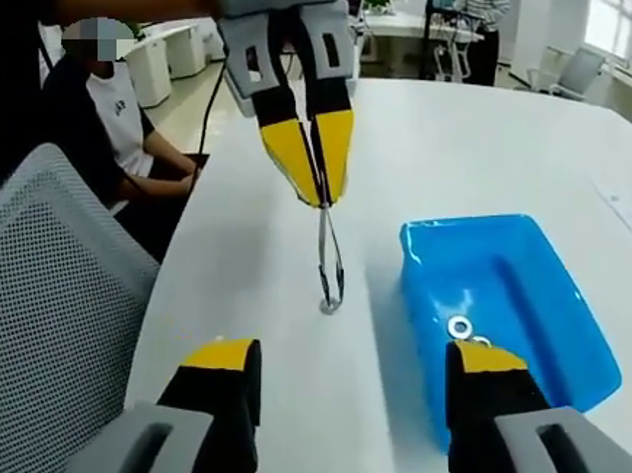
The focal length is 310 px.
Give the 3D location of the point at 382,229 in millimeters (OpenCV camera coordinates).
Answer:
(64, -7, 294)

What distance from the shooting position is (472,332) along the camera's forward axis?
204mm

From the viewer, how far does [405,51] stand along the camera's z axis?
213.3 cm

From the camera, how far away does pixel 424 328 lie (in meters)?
0.185

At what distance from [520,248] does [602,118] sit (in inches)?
31.39

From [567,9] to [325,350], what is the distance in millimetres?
4618

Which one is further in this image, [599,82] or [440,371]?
[599,82]

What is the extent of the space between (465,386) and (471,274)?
193 millimetres

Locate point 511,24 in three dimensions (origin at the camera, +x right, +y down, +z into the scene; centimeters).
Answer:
(264.8, -293.7, 285.4)

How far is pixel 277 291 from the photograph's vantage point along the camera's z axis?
0.248m

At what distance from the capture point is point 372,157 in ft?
1.271

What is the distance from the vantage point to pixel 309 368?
20.0 centimetres

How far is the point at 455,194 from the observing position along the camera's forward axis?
32.7 cm

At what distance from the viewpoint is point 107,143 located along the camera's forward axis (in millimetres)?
580

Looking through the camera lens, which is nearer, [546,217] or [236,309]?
[236,309]

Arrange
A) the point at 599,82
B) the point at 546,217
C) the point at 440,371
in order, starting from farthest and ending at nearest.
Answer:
the point at 599,82
the point at 546,217
the point at 440,371

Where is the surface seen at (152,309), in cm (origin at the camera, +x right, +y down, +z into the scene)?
(-14.3, 6.5, 23.5)

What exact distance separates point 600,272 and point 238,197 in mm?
413

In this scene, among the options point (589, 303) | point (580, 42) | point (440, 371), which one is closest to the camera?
point (440, 371)

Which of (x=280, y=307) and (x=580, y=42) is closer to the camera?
(x=280, y=307)

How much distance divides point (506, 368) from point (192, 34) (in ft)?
13.919

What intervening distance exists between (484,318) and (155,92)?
11.151 ft

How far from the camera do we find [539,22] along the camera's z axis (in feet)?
7.587
